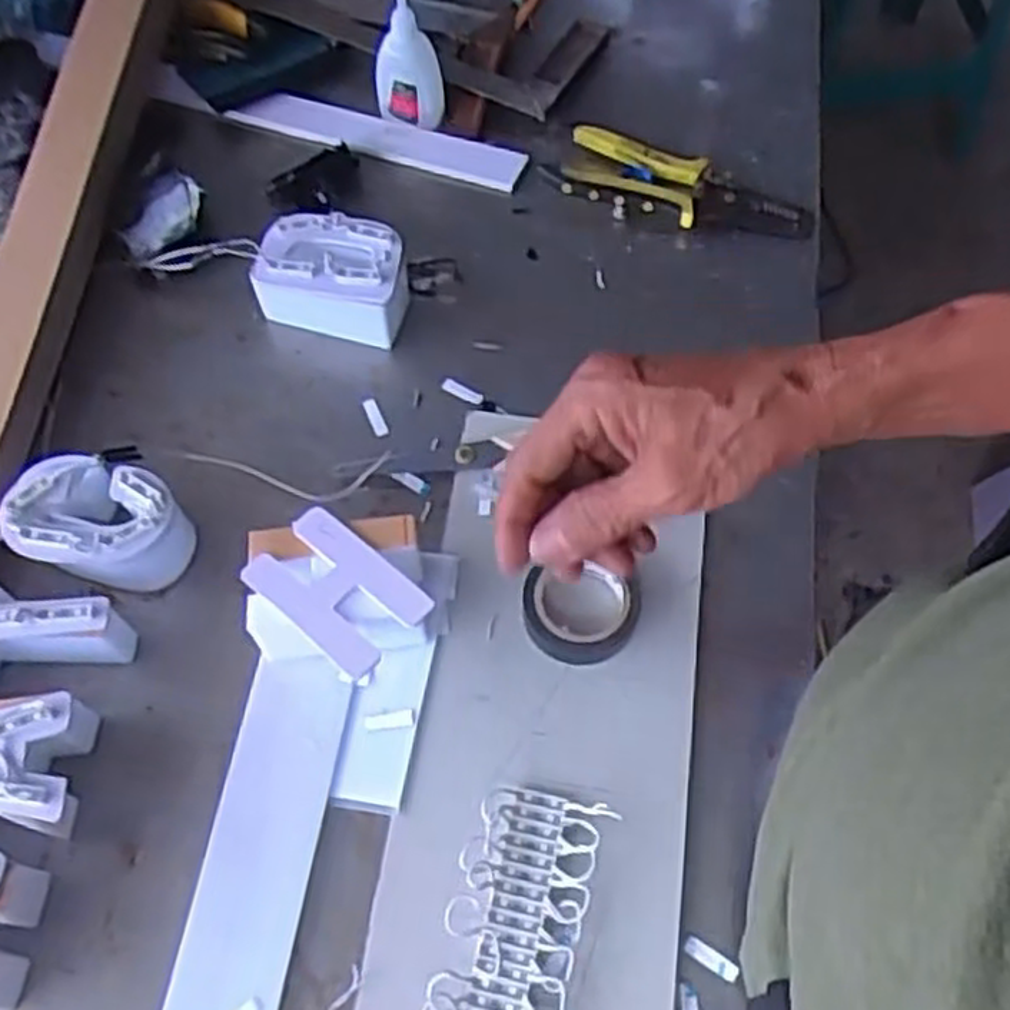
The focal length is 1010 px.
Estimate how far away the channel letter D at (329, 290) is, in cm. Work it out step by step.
Edge pixels: (250, 281), (408, 281)
Actual size ≈ 9.4 cm
Apparent size = 408 - 250 = 158 px
Depth = focal length × actual size / apparent size = 1010 × 9.4 / 158 = 60.1 cm
